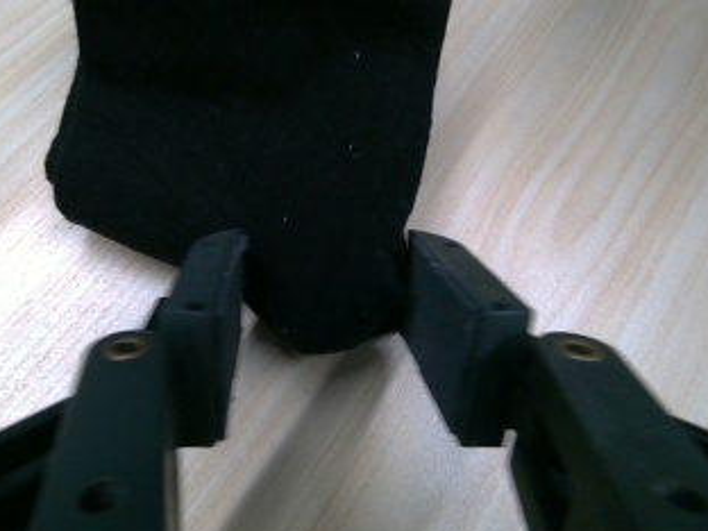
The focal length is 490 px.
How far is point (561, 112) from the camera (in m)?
0.144
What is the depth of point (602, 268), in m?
0.126
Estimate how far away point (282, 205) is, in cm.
10.0
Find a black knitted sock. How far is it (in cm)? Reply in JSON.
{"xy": [246, 123], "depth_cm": 11.6}
